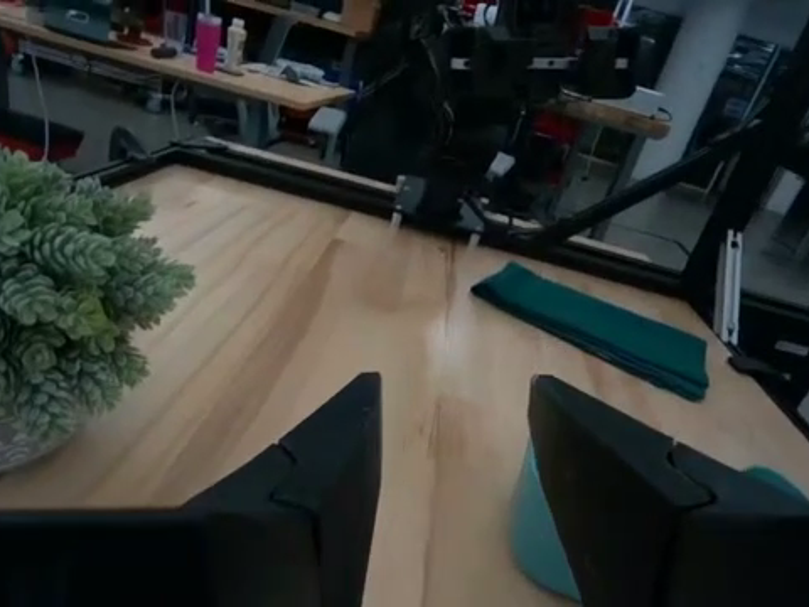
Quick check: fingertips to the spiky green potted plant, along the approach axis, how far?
around 3.8 inches

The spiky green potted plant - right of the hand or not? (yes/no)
no

